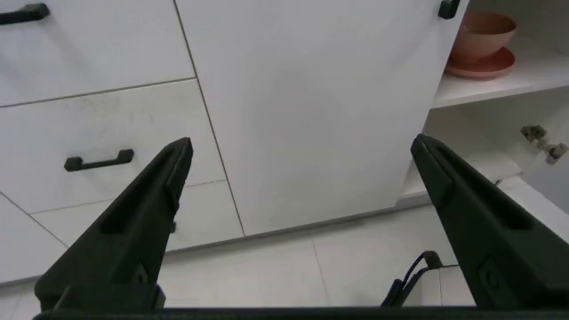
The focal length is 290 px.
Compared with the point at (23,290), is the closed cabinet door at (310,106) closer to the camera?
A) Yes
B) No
A
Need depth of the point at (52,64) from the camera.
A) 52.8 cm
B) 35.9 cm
B
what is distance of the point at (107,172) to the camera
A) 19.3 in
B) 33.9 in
A
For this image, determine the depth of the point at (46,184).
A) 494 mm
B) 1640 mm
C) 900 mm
A
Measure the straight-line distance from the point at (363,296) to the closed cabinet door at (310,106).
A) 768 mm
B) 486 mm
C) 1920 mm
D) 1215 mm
B
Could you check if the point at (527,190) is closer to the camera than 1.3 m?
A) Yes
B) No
A
